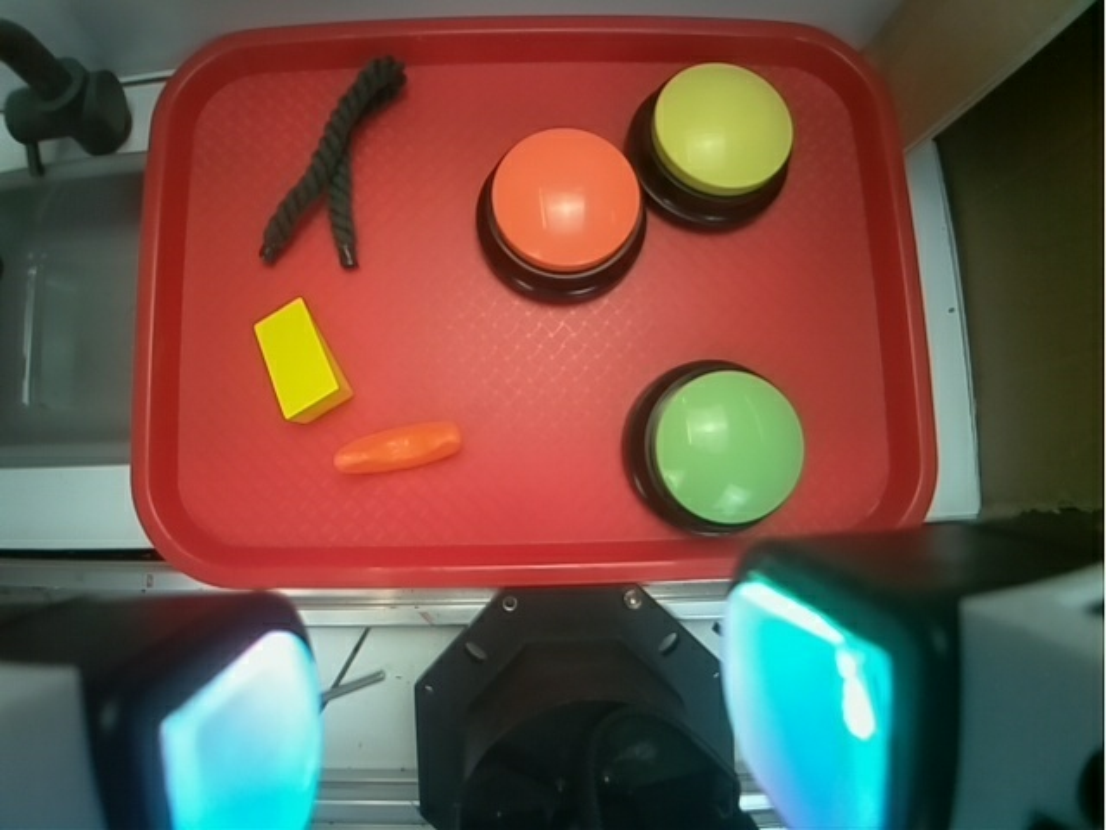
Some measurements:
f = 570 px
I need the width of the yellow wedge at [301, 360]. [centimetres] Probably around 3.3 centimetres.
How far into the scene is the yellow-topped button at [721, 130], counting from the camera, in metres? I'd say 0.271 metres.
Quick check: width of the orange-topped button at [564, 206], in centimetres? About 7.2 centimetres, judging by the image.
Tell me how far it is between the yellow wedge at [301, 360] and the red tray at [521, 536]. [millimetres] It comes to 139 millimetres.
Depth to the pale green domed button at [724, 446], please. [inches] I'd estimate 10.0 inches.
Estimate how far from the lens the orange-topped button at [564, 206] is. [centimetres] Depth: 26.5 centimetres.
